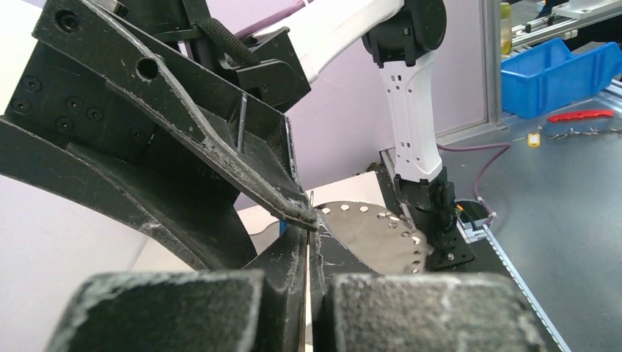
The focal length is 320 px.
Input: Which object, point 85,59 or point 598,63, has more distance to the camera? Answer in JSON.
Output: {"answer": "point 598,63"}
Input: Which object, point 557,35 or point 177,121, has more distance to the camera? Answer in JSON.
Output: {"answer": "point 557,35"}
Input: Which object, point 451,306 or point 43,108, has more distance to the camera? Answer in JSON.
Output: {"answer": "point 43,108"}
